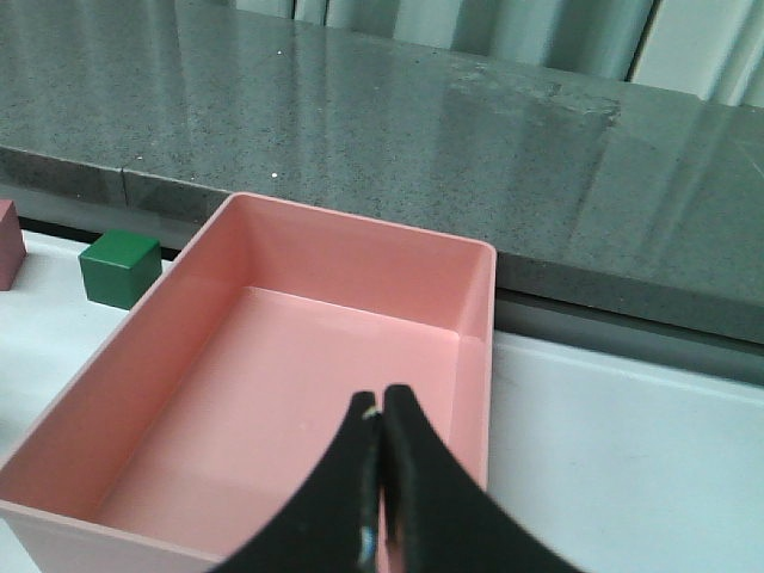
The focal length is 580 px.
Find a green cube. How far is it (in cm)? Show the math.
Position in the image: (121, 265)
Edges: (109, 305), (128, 232)
Apparent size = sqrt((128 - 109)^2 + (305 - 232)^2) = 75 px
True size: about 6.7 cm
Distance from the camera = focal length * true size / apparent size = 580 * 6.7 / 75 = 51.8 cm
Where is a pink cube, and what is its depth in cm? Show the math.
Position in the image: (12, 244)
Edges: (13, 203), (13, 283)
Apparent size = 283 - 203 = 80 px
True size: about 7.2 cm
Distance from the camera = focal length * true size / apparent size = 580 * 7.2 / 80 = 52.2 cm
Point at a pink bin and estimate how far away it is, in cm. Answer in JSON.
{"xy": [203, 412], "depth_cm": 43.7}
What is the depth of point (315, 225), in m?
0.51
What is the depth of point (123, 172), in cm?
53.3
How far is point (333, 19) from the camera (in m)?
1.03
